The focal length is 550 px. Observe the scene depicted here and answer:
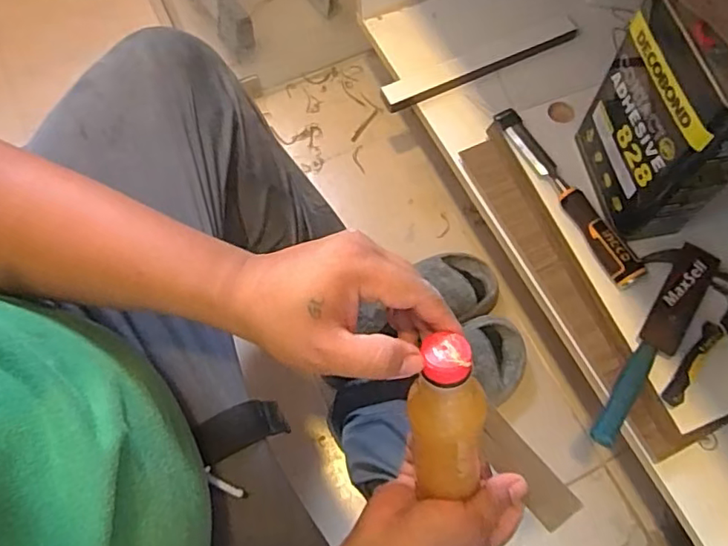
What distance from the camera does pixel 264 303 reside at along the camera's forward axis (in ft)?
1.029

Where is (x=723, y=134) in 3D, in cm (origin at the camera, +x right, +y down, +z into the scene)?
(31.2, -12.0, 46.9)

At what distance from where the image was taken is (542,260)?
27.03 inches

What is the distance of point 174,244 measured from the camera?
1.100ft

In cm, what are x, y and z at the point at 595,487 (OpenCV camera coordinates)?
(30.8, 28.5, 74.1)

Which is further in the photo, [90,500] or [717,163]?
[717,163]

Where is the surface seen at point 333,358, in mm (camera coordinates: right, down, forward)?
(-17, 46, 303)

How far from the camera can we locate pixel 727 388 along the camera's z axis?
0.601m

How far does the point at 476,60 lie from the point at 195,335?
591 millimetres

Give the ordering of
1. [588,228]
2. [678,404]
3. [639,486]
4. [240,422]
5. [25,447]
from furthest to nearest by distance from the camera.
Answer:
[639,486]
[588,228]
[678,404]
[240,422]
[25,447]

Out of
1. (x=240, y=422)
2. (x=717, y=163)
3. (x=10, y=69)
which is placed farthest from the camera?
(x=10, y=69)

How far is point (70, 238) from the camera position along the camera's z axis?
0.328 metres

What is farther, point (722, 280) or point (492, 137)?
point (492, 137)

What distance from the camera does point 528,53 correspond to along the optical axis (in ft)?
2.679

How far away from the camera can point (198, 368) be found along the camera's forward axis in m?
0.451

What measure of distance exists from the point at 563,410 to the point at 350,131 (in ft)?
1.866

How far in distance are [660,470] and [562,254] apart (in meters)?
0.263

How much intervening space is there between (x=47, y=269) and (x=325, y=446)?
1.684 feet

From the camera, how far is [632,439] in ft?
2.042

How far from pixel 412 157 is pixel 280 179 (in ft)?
1.248

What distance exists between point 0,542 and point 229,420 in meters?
0.205

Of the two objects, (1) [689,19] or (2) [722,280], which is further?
(2) [722,280]

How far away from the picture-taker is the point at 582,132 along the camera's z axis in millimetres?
686
